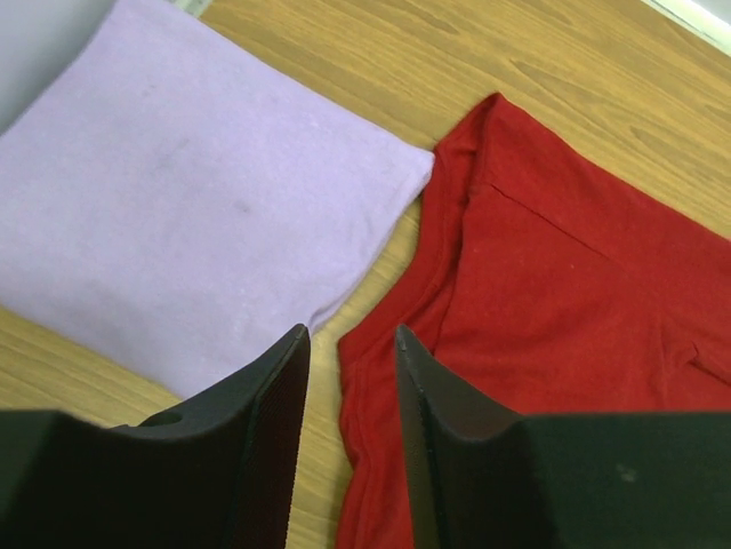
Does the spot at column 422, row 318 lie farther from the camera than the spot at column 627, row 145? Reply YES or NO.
NO
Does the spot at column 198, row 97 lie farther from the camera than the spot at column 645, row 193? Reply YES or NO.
NO
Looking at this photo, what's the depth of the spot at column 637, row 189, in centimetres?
37.4 centimeters
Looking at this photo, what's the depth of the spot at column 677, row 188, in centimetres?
38.8 centimeters
